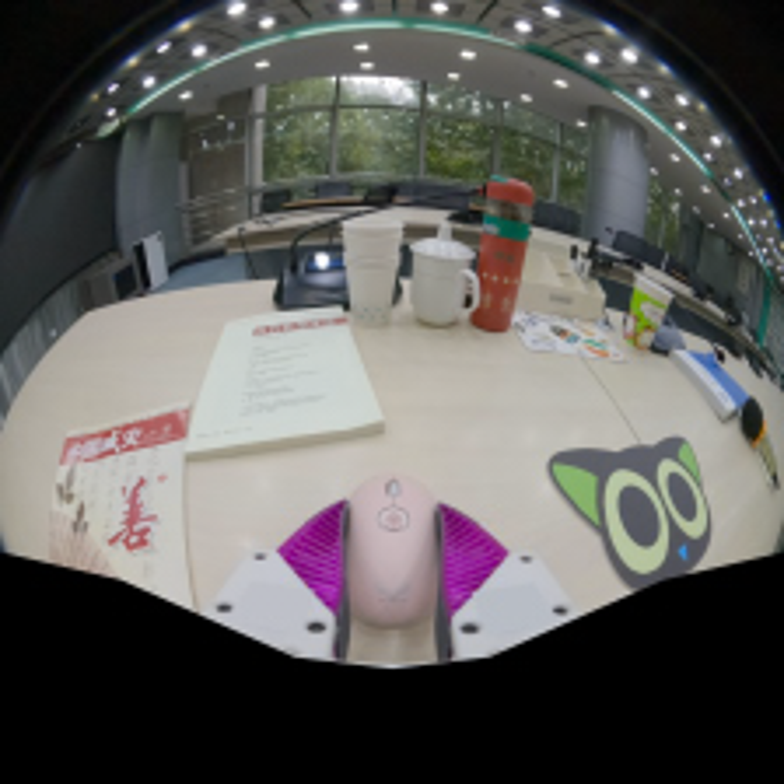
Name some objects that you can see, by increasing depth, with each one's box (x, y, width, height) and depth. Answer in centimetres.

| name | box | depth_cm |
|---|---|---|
| white paper document | [186, 308, 199, 147] | 29.9 |
| red bottle | [472, 175, 64, 157] | 31.3 |
| white lidded mug | [410, 224, 70, 102] | 35.6 |
| white paper cup | [346, 262, 53, 64] | 37.9 |
| sticker sheet | [514, 312, 112, 48] | 43.9 |
| black conference microphone | [273, 186, 213, 122] | 45.3 |
| beige box | [518, 252, 88, 70] | 47.2 |

